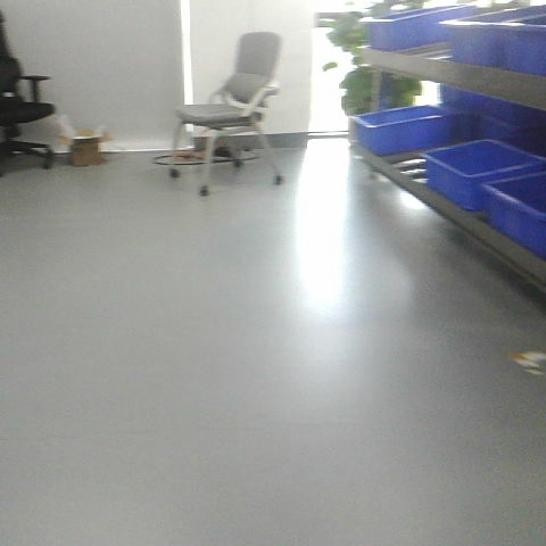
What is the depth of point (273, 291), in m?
2.166
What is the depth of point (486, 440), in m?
1.347
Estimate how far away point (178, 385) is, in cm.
162.5
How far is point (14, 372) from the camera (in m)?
1.675
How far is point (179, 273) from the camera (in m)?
2.282
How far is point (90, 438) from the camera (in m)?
1.410
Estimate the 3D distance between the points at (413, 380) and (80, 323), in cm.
108.9
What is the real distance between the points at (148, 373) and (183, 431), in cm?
30.5
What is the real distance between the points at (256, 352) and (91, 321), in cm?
58.8
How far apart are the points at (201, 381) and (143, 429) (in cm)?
25.0
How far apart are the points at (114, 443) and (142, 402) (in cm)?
17.3
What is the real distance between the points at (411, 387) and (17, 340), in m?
1.231
